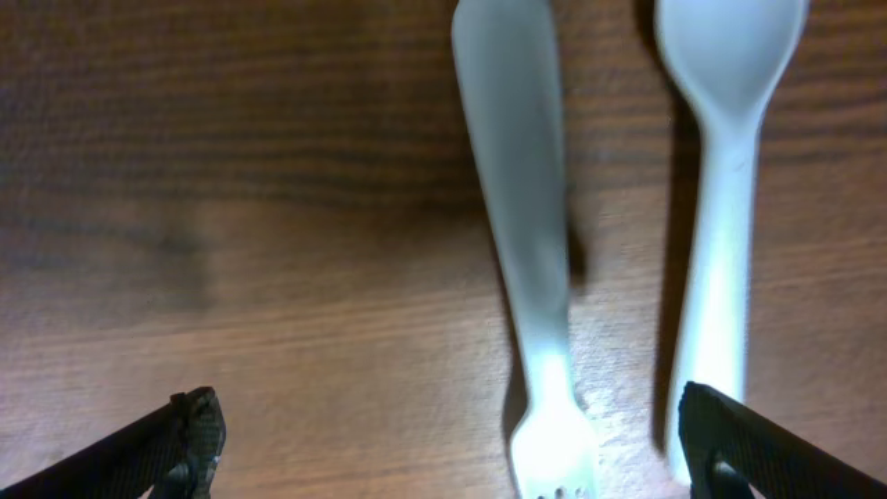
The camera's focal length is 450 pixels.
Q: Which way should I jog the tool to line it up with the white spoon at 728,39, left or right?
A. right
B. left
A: A.
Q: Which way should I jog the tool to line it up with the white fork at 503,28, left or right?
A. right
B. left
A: A.
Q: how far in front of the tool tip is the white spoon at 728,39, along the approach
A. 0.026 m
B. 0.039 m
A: B.
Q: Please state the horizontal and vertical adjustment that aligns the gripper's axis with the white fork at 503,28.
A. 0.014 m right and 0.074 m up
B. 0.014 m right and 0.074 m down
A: A.
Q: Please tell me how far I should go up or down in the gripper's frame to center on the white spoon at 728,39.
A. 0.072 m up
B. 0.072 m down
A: A.
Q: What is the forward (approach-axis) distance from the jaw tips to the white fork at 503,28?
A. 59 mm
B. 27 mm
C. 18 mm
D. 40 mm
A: D.
